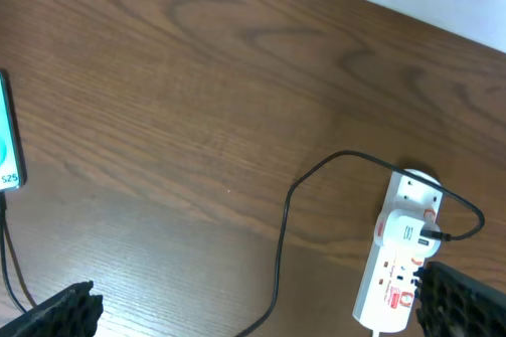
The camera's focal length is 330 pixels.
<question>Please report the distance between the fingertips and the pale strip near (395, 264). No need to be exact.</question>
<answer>roughly 15 inches</answer>
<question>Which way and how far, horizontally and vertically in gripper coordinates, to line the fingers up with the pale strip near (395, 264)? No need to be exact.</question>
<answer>right: 7 inches / down: 8 inches</answer>
